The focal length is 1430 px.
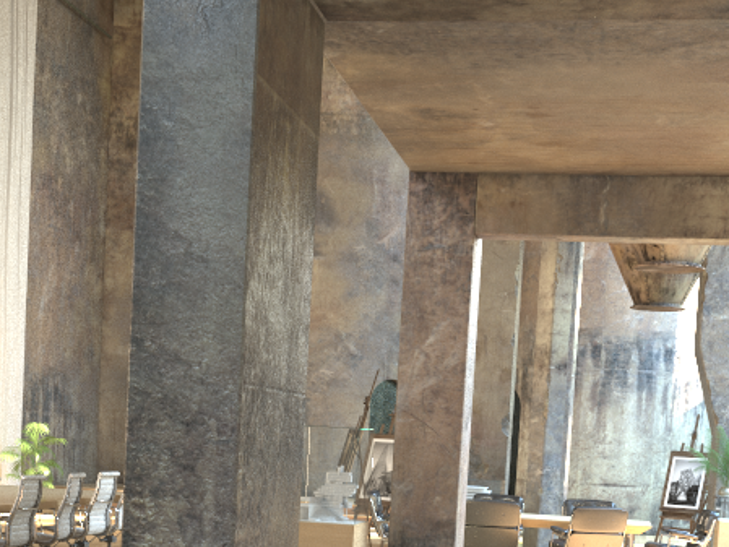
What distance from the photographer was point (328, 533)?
39.4ft

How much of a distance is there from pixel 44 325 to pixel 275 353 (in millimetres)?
20035

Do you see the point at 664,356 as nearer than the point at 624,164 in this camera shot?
No

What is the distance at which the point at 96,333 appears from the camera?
2764 centimetres

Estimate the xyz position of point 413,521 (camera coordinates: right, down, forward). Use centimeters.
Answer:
(45, 222, 1280)

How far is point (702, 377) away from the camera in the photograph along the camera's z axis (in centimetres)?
1953

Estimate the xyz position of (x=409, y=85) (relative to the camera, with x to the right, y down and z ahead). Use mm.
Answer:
(303, -1240, 10115)

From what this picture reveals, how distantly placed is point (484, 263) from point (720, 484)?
437 cm

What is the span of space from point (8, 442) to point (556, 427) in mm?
9527

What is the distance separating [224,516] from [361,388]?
2172 cm

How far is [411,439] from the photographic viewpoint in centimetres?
1290

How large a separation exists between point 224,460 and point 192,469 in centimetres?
13

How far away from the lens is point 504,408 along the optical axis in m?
19.7

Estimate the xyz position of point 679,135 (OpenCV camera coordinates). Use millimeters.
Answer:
(2364, -1003, 11218)

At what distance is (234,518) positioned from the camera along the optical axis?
5.26m

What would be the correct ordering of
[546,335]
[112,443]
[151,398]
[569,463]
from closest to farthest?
[151,398], [546,335], [569,463], [112,443]

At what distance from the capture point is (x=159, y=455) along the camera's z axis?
5.34 meters

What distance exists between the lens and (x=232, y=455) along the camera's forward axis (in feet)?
17.3

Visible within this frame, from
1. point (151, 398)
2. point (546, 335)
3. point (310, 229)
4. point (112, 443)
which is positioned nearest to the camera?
point (151, 398)

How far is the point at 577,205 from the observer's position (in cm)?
1289

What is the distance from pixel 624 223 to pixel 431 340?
195 centimetres

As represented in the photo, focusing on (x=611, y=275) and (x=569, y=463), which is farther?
(x=611, y=275)

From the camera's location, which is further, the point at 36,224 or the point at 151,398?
the point at 36,224
